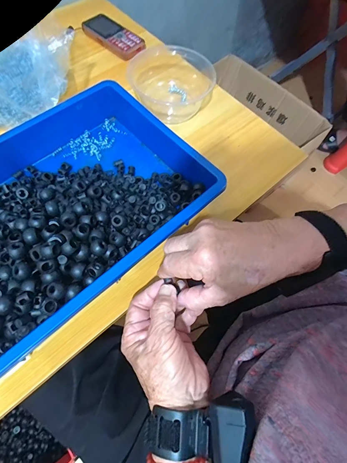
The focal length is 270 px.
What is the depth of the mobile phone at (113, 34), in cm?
51.5
